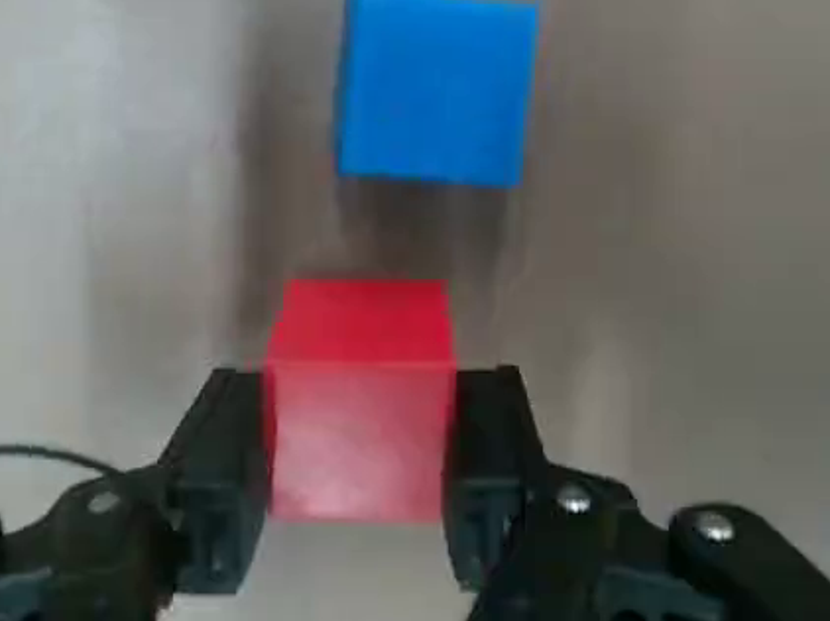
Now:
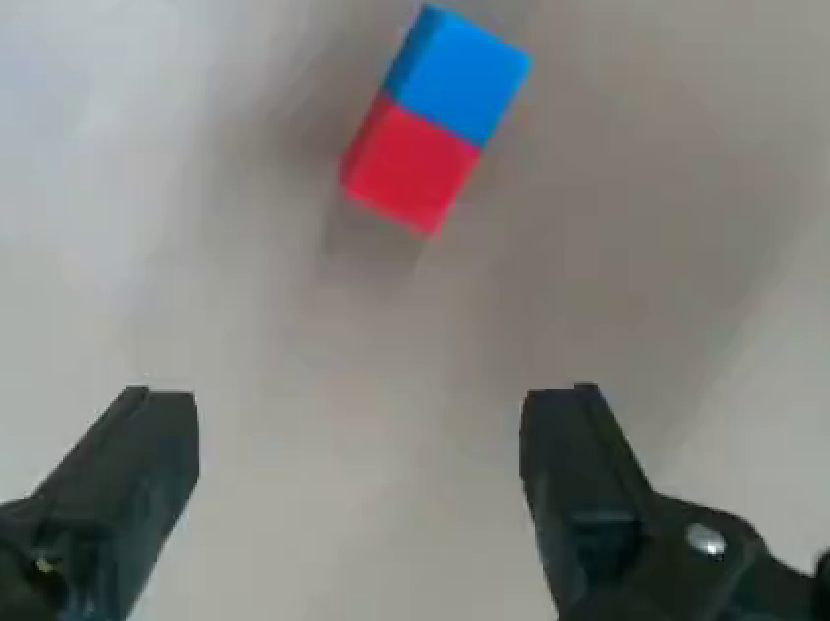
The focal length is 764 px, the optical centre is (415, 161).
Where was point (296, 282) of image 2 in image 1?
hidden
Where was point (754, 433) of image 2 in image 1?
out of view
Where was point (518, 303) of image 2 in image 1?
[666, 398]
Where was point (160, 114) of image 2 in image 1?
[21, 312]
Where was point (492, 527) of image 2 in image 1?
out of view
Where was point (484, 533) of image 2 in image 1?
out of view
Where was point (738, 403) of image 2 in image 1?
out of view
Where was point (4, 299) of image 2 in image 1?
out of view
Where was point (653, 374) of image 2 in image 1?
out of view
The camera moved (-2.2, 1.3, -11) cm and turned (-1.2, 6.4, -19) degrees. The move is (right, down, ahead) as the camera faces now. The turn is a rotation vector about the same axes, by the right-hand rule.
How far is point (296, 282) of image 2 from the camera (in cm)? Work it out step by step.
Match in image 1: hidden, so can't triangulate
Depth ≈ 29.4 cm
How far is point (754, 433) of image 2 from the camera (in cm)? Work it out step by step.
Match in image 1: out of view, so can't triangulate
Depth ≈ 35.5 cm
